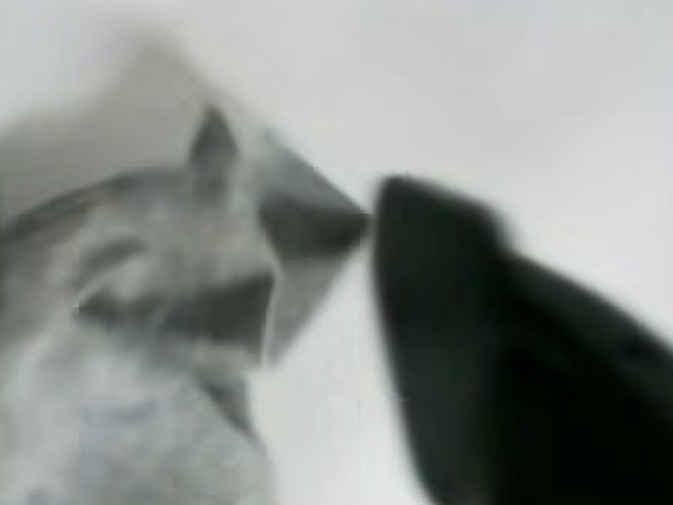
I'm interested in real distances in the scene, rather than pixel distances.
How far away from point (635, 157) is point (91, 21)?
0.816ft

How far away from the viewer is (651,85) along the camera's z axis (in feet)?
1.32

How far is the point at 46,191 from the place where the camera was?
10.24 inches

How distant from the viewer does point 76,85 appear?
0.890 feet

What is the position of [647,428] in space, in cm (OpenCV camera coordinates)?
(2.5, 1.5, 7.2)

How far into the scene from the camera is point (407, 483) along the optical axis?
0.31 m

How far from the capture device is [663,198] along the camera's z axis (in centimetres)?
39.7

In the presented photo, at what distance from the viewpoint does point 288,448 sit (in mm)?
288

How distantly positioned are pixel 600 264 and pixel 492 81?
0.305 ft

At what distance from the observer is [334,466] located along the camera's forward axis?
294mm

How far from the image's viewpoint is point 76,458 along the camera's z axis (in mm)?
219

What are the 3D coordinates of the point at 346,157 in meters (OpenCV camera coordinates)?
(0.002, -0.037, 0.321)

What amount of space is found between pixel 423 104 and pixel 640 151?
113 mm

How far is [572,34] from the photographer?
38.6 centimetres

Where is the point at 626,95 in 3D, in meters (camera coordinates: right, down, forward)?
(0.126, -0.070, 0.396)

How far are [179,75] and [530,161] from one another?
0.16 m
